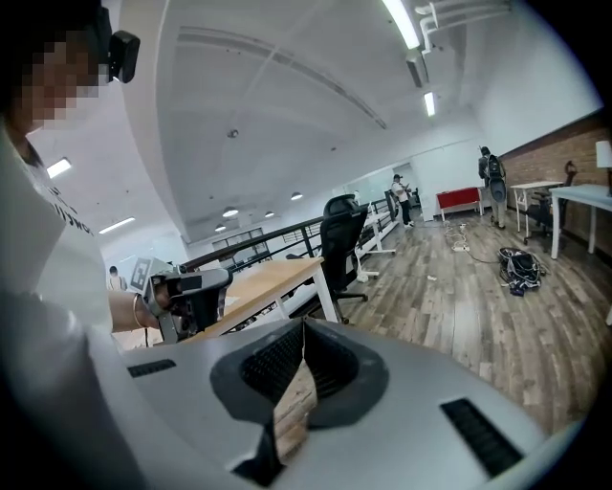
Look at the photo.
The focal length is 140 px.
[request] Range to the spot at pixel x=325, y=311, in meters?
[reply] Maybe 0.923 meters.
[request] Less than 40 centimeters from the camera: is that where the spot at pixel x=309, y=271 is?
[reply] No
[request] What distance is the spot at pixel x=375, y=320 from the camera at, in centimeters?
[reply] Somewhere near 113.6 centimeters.
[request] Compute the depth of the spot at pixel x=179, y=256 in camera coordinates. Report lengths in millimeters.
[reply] It's about 4049 millimeters away.
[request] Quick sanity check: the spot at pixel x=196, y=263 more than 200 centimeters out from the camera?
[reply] No
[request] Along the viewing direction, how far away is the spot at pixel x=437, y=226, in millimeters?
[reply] It's about 2942 millimeters away.
